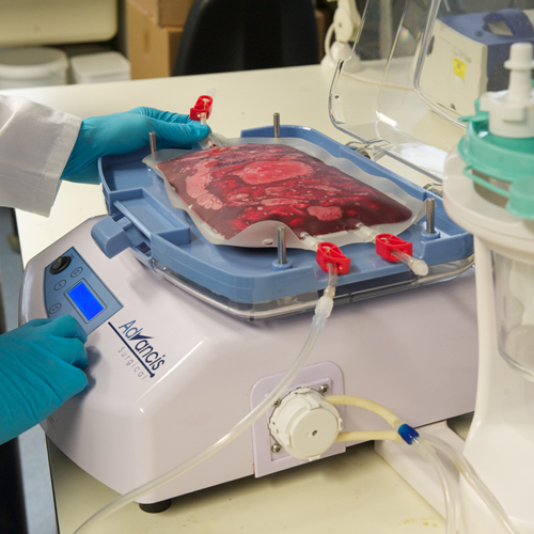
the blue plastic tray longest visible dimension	35.1 centimeters
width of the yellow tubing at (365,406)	0.8 centimeters
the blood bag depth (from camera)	97.3 centimeters
